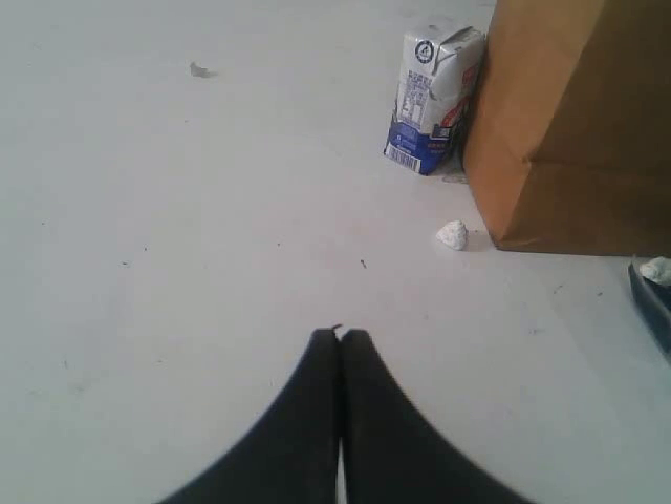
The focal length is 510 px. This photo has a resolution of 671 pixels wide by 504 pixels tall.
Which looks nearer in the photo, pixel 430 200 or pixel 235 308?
pixel 235 308

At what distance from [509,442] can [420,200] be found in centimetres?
18.1

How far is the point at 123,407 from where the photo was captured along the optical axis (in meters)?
0.242

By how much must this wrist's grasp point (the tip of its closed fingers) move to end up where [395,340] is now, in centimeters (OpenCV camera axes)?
(3.2, 2.9, 16.4)

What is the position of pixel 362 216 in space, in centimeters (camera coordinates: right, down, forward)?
(1.9, -0.9, 35.9)

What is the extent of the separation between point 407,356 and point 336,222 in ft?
0.366

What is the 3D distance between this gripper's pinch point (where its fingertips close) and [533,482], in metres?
0.164

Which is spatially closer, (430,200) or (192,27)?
(430,200)

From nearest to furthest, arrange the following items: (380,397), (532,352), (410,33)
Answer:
(380,397), (532,352), (410,33)

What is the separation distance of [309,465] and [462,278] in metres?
0.270

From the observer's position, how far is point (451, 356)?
27.9 cm

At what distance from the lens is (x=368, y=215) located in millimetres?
361

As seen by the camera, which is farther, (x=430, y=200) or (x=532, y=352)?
(x=430, y=200)

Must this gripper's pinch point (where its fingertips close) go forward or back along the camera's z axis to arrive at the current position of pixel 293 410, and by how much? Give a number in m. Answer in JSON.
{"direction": "back", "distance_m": 0.038}

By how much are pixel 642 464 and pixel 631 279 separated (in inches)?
4.63

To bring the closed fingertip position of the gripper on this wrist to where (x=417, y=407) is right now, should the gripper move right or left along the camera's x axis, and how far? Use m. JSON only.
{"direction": "right", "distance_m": 0.039}

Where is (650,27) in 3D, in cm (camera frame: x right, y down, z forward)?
(14.3, -9.1, 23.6)

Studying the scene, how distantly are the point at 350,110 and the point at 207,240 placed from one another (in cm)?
20.3

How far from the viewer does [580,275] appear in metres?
0.335

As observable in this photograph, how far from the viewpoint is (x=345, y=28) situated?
60.6 cm

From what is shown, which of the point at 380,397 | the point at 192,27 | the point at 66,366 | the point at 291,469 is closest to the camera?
the point at 291,469

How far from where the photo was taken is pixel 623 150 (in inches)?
11.34

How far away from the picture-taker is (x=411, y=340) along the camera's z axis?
0.285 meters

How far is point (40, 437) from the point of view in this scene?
0.750 ft

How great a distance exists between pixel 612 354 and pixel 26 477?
0.967 ft

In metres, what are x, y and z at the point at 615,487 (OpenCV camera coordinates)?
(0.127, 0.116, 0.235)

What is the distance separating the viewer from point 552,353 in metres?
0.287
